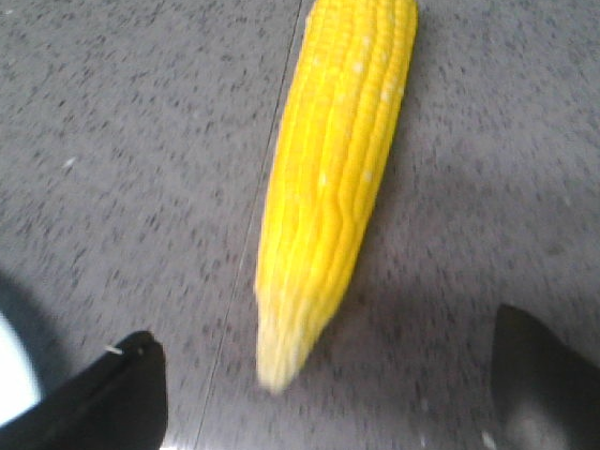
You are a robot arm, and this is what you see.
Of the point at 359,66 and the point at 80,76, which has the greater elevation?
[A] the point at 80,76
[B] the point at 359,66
[B]
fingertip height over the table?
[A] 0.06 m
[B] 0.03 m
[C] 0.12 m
[C]
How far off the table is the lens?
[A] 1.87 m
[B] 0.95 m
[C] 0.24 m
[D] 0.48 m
[C]
